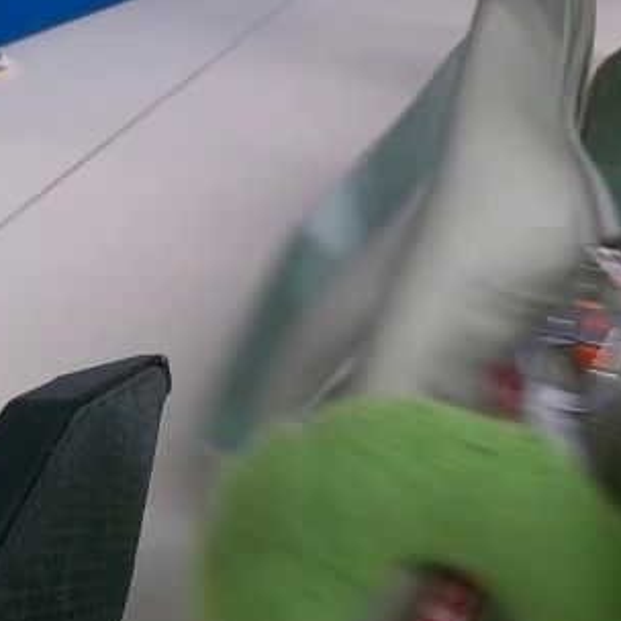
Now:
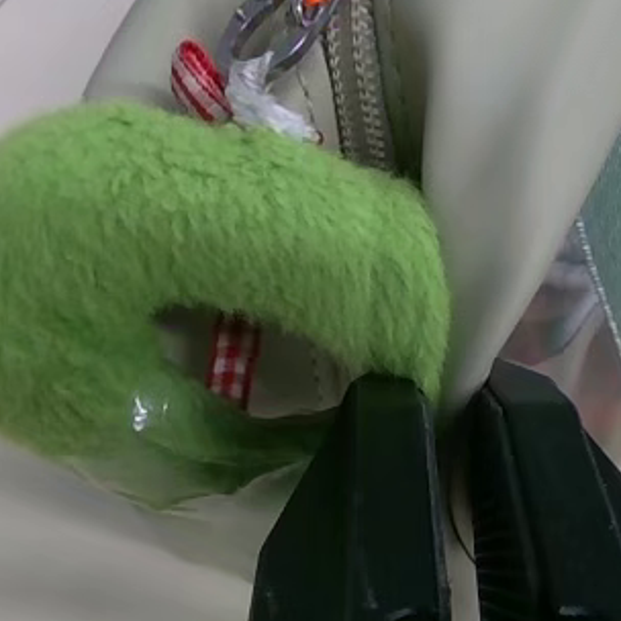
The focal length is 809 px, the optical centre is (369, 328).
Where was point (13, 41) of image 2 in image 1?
[24, 249]
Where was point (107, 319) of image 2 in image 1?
moved
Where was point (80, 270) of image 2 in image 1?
moved
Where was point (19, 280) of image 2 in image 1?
moved
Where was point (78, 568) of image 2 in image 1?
out of view
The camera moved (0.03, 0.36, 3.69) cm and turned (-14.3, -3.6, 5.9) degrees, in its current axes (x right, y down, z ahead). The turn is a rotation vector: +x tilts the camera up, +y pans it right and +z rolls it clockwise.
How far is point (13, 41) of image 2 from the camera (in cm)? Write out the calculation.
Match in image 1: (24, 249)
Lens distortion: small
Corrected for the turn = (24, 249) rotated by (14.3, 3.6, -5.9) degrees = (50, 76)
Disparity in x = 50 − 13 = 37 px
Pixels from centre = 50 − 369 = -319 px
Depth = (focal length × move right − pixels from centre × move ahead) ÷ disparity = (809 × 0.03 − (-319) × 3.69) ÷ 37 = (24.27 − (-1177.11)) ÷ 37 = 1201.38 ÷ 37 = 32.5 cm
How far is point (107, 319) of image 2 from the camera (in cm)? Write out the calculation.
Match in image 1: it moved, so can't triangulate
Depth ≈ 8.2 cm
